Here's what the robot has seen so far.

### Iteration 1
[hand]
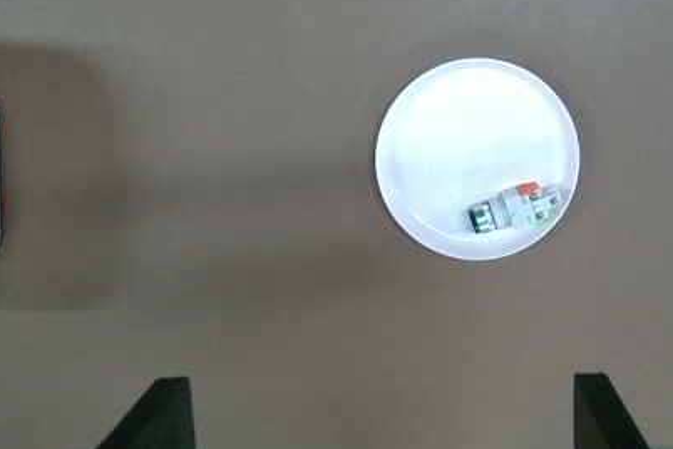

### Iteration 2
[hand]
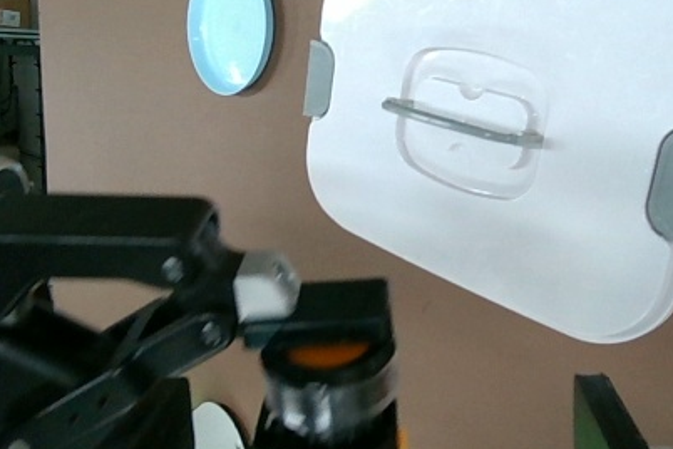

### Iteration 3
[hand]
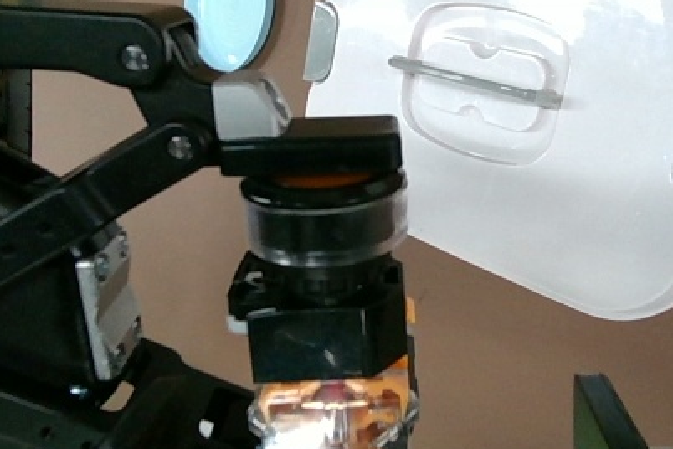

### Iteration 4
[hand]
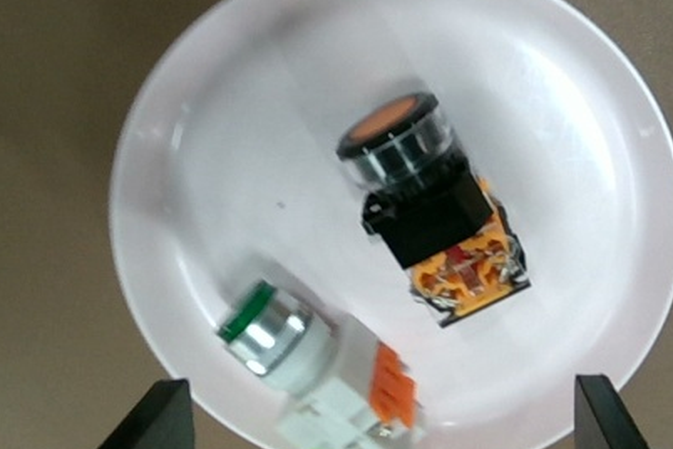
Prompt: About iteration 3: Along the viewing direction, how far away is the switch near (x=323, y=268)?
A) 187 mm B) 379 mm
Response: A) 187 mm

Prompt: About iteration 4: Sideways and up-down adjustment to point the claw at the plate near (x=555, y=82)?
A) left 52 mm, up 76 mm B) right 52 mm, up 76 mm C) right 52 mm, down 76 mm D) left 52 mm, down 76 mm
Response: B) right 52 mm, up 76 mm

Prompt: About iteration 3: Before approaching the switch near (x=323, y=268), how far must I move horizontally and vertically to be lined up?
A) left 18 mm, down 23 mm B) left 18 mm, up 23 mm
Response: B) left 18 mm, up 23 mm

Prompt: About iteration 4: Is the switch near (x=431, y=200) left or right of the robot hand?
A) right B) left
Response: A) right

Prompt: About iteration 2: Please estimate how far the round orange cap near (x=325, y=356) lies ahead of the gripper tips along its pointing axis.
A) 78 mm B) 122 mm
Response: A) 78 mm

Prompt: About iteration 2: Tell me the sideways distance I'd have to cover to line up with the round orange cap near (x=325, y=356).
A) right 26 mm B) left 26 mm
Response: B) left 26 mm

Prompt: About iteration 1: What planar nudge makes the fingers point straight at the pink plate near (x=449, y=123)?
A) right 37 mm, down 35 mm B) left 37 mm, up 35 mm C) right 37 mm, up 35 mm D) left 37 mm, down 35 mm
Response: C) right 37 mm, up 35 mm

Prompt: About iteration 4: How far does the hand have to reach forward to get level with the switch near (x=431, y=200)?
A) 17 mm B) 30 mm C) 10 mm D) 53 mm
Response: B) 30 mm

